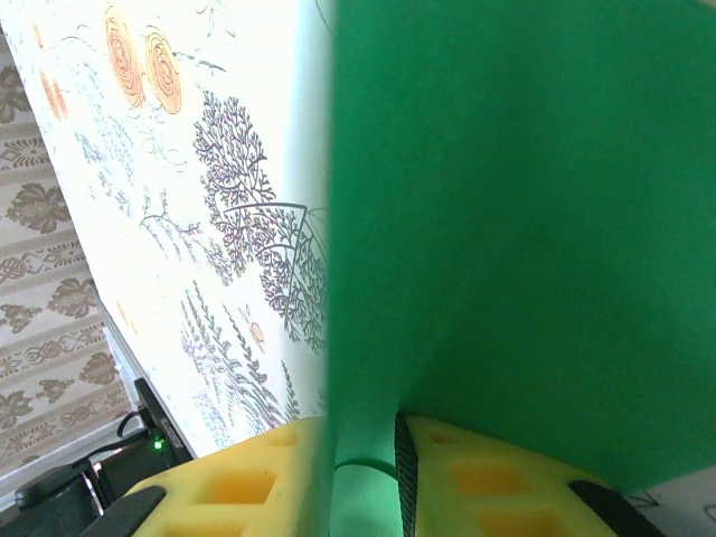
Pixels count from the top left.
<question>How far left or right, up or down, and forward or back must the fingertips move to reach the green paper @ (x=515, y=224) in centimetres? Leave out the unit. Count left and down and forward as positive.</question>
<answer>[-2.0, -5.2, -1.2]</answer>
